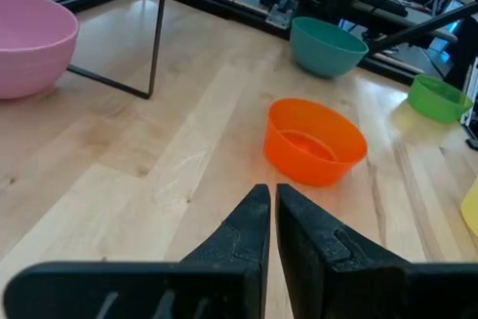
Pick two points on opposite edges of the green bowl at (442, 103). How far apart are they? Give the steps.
Actual size ~ 10.6 cm
Opposite edges: (411, 87), (463, 113)
Size in the image = sqrt((463 - 411)**2 + (113 - 87)**2) = 58 px
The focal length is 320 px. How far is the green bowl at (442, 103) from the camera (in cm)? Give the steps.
Depth = focal length * actual size / size in the image = 320 * 10.6 / 58 = 58.5 cm
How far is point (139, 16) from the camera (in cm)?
56.0
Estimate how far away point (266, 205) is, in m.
0.09
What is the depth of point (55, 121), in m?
0.29
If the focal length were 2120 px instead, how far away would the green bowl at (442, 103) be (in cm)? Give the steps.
Depth = focal length * actual size / size in the image = 2120 * 10.6 / 58 = 387.4 cm
